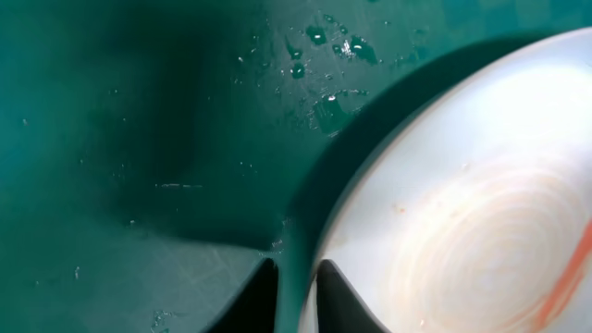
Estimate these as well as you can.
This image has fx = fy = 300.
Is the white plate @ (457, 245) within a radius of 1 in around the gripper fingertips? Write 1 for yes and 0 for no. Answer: 0
